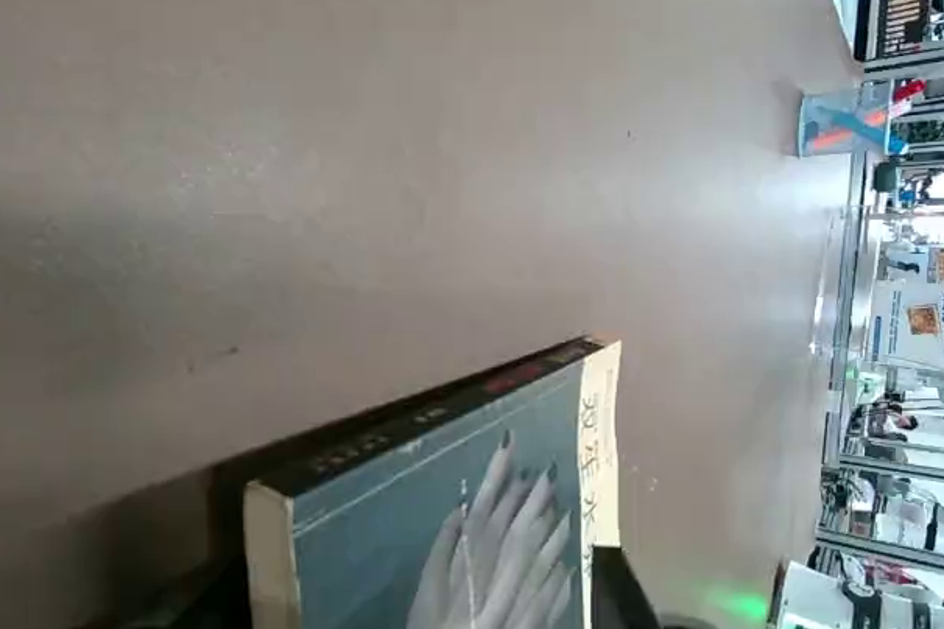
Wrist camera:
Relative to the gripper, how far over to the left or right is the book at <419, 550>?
left 0.4 cm

